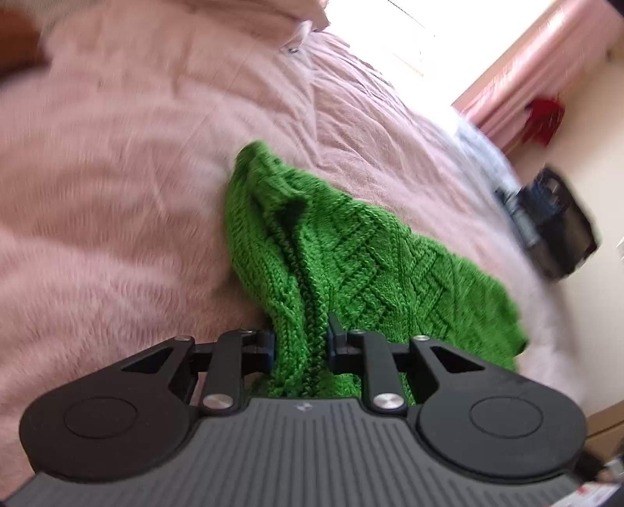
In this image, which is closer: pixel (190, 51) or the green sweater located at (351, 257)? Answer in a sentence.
Of the green sweater located at (351, 257) and pixel (190, 51), the one nearer the lens is the green sweater located at (351, 257).
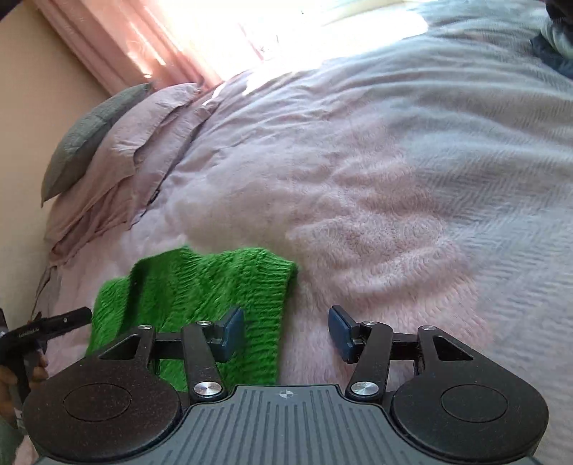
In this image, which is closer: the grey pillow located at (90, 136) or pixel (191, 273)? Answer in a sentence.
Of pixel (191, 273) and the grey pillow located at (90, 136), the one nearer the lens is pixel (191, 273).
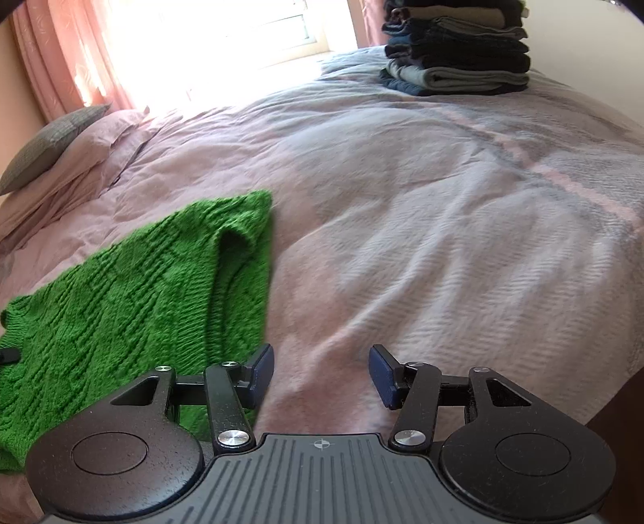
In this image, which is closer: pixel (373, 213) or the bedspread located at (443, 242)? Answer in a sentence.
Of the bedspread located at (443, 242) and pixel (373, 213), the one nearer the lens is the bedspread located at (443, 242).
